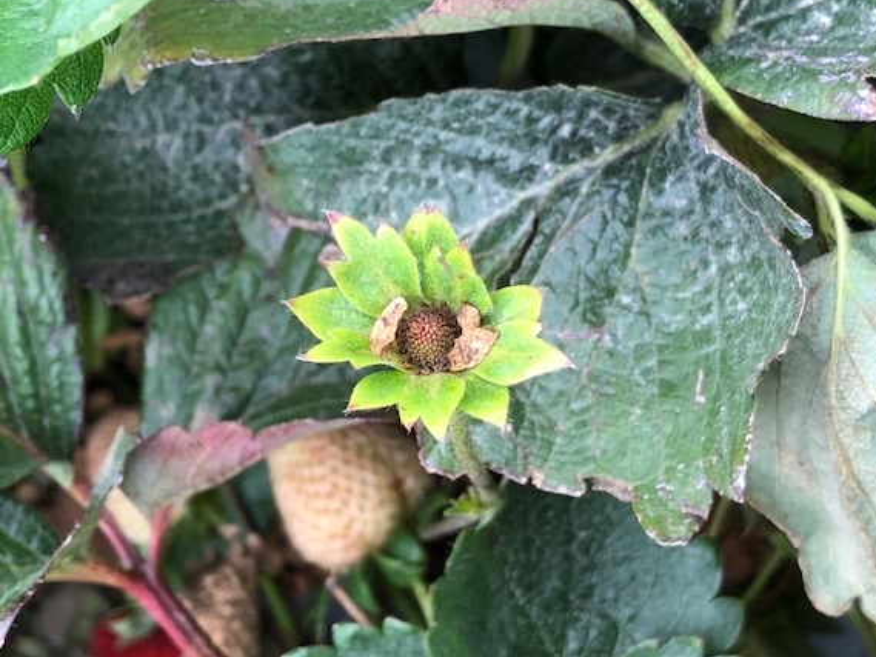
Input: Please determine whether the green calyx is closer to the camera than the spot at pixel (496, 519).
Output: yes
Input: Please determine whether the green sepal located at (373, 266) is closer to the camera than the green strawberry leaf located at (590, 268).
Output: yes
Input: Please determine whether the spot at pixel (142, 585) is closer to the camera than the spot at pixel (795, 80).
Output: no
